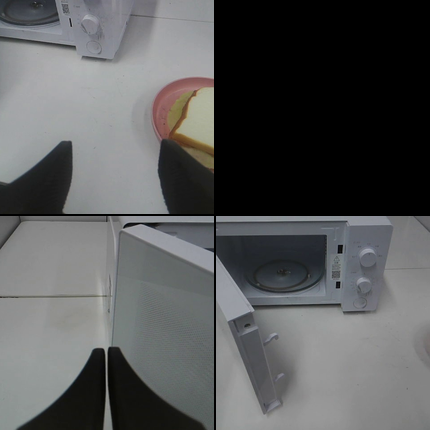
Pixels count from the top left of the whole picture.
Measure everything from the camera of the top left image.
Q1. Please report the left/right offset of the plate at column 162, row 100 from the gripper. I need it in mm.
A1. 102 mm to the right

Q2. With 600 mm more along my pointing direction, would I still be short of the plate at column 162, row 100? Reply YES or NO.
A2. NO

